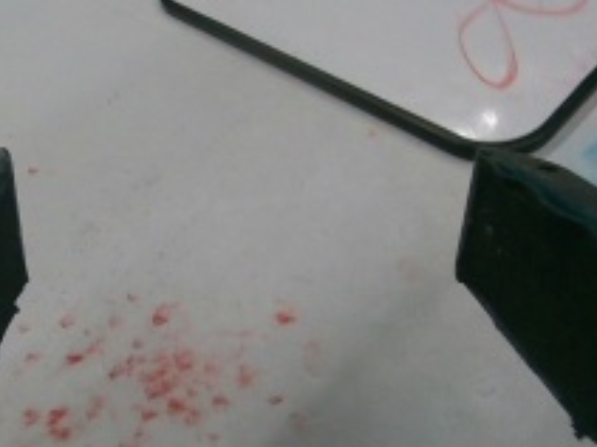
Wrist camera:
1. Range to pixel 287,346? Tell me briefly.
It's roughly 0.151 m from the lens.
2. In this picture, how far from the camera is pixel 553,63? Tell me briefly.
0.191 m or so.
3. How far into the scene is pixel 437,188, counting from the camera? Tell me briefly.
Its depth is about 0.174 m.
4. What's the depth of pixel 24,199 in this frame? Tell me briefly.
Somewhere near 0.187 m.
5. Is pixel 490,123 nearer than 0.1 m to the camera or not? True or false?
false
